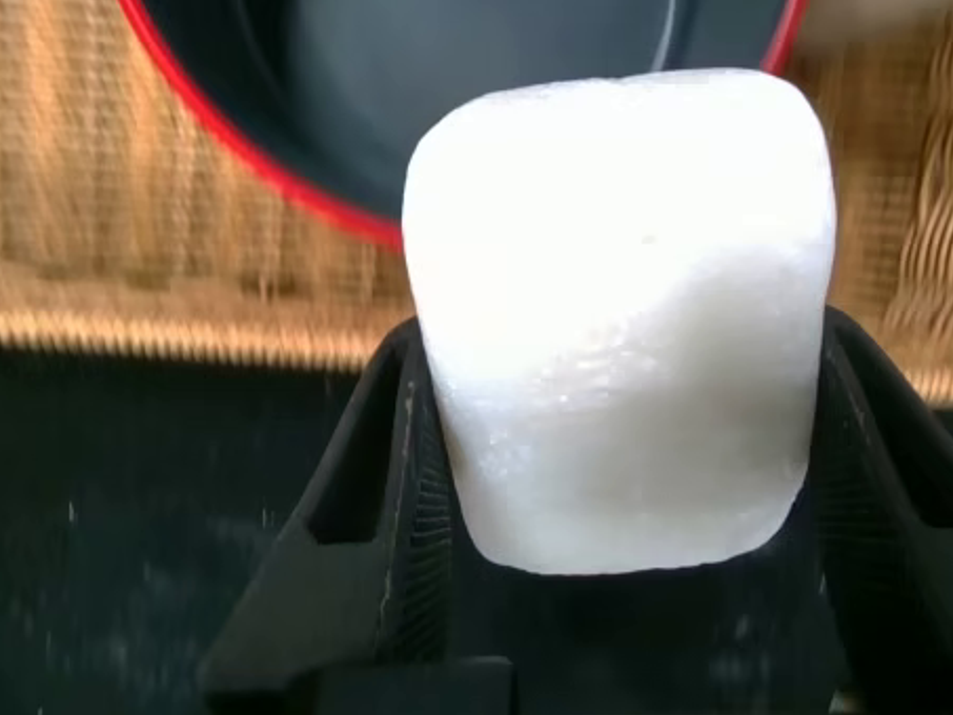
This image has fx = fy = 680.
Q1. 100 mm: is the white block at pixel column 619, row 217 wider than that? Answer yes or no.
A1. No

